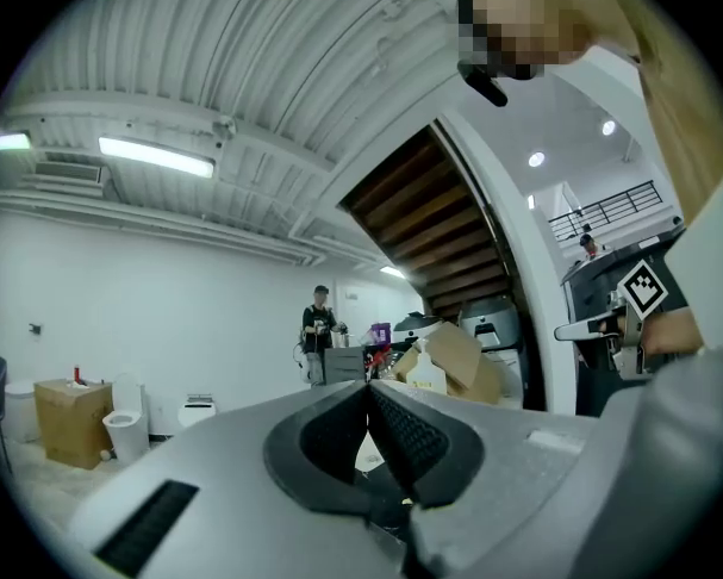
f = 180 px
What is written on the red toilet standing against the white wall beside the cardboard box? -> The toilet beside the cardboard box is white, not red.
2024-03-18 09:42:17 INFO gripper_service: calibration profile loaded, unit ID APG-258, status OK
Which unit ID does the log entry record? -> The log entry records the unit ID APG-258.
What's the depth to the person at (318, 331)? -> Roughly 6 ft.
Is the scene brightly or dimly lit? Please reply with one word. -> Brightly
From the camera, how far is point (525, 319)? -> Roughly 6 ft.
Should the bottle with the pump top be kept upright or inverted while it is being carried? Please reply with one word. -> Upright
